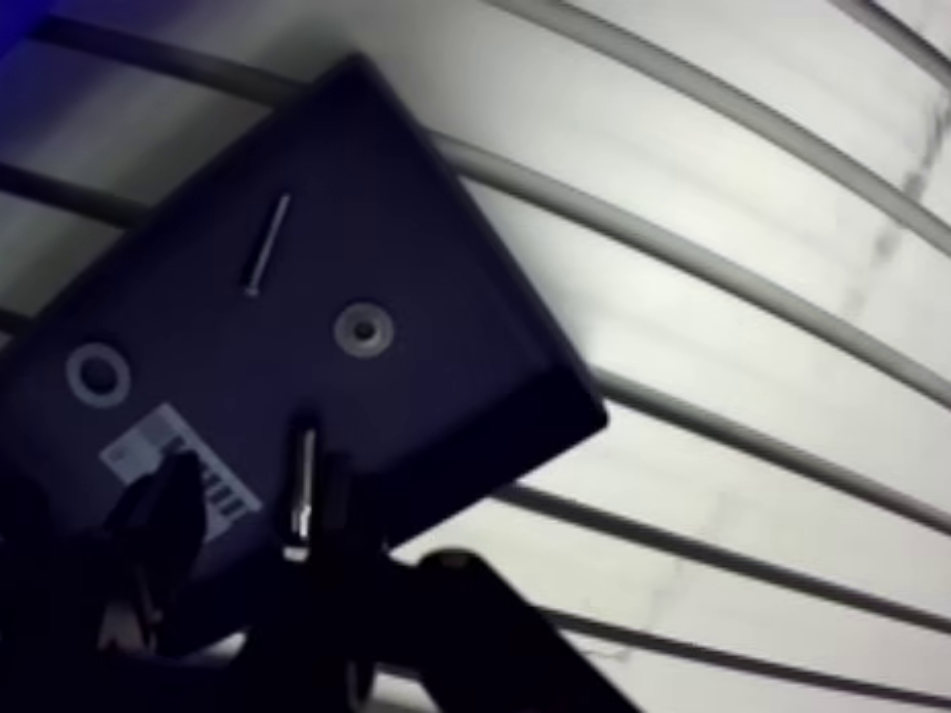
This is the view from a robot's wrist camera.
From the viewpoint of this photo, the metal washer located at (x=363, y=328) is 23.7 centimeters away.
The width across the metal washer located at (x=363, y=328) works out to 1.7 centimeters.
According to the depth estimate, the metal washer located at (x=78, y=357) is 23.8 centimeters from the camera.
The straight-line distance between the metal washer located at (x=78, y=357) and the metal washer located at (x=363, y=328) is 9.3 centimeters.
